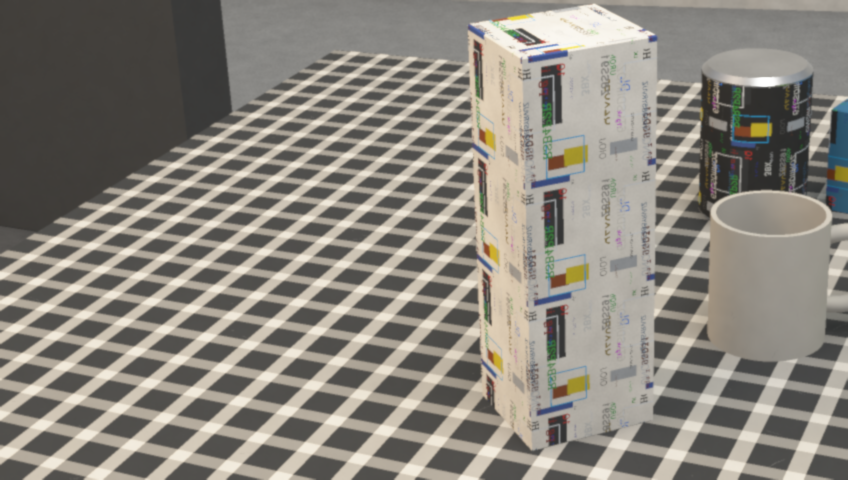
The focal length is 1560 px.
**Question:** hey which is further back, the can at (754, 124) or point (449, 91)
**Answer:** That's point (449, 91).

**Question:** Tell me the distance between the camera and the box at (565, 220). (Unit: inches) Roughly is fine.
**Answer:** Roughly 31in.

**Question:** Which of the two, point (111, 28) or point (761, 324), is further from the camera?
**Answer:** I'd go with point (111, 28).

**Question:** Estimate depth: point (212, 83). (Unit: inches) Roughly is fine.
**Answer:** About 112in.

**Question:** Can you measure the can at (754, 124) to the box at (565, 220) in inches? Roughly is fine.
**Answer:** approx 12in

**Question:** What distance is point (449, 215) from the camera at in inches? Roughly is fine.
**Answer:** 44in from the camera.

